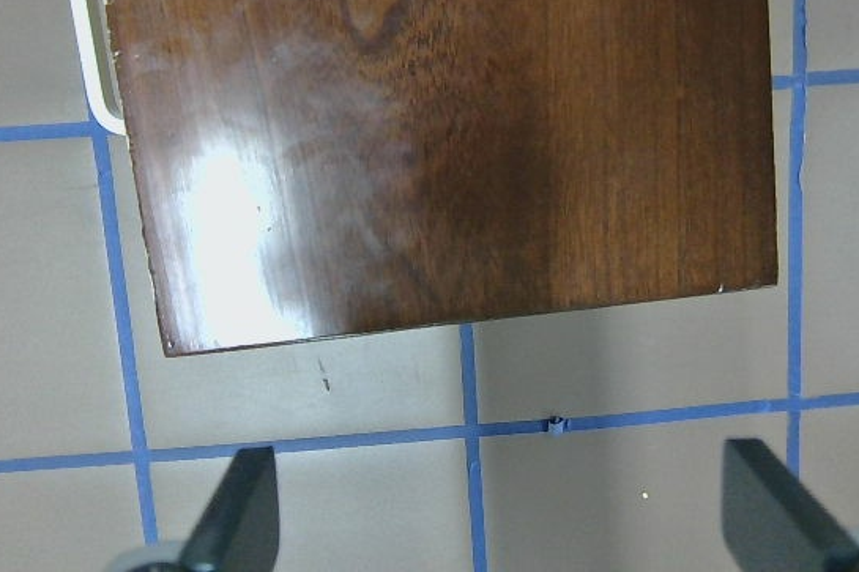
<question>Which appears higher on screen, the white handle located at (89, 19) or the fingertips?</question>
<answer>The white handle located at (89, 19)</answer>
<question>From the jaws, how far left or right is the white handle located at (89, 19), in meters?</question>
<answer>Left: 0.173 meters</answer>
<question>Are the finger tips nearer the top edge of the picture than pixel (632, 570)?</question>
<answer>Yes</answer>
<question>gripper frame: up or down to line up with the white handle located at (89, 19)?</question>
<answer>Up</answer>
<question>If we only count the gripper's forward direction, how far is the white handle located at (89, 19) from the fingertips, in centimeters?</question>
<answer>18.5 centimeters</answer>
